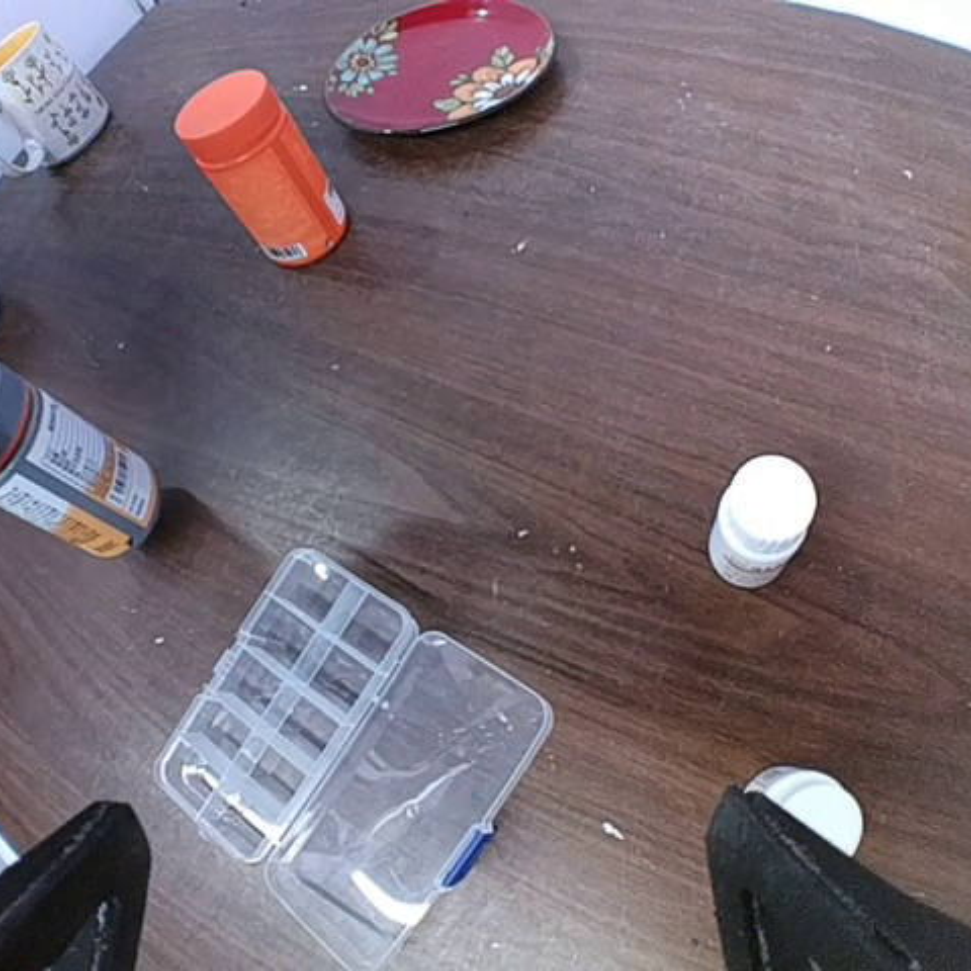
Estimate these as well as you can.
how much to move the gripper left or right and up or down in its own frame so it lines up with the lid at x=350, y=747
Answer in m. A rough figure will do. 0.03 meters left, 0.12 meters down
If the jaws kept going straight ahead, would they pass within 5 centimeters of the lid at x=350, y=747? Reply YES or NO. NO
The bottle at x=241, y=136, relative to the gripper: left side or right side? Left
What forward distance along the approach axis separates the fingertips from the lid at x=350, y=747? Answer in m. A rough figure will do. 0.14 meters
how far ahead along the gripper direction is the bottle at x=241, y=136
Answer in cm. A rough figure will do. 27 centimeters
